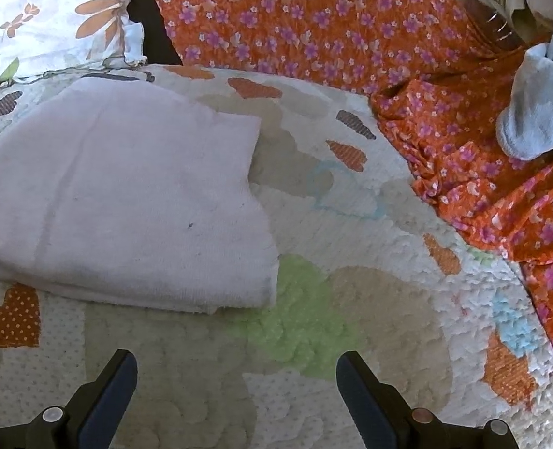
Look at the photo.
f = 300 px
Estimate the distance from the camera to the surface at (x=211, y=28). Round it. 19 in
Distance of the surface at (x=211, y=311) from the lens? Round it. 6 in
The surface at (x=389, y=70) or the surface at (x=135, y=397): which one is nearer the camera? The surface at (x=135, y=397)
